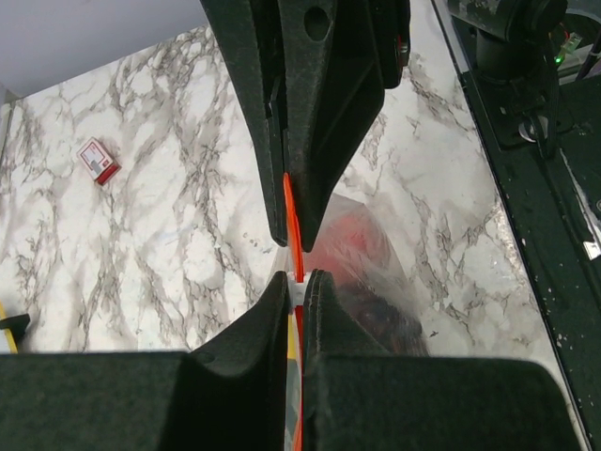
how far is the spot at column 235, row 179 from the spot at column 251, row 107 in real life Roughly 0.369 metres.
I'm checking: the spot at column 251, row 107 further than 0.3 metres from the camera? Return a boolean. False
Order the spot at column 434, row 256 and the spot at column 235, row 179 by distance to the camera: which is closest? Closer: the spot at column 434, row 256
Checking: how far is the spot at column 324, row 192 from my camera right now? The spot at column 324, row 192 sits about 0.161 metres away.
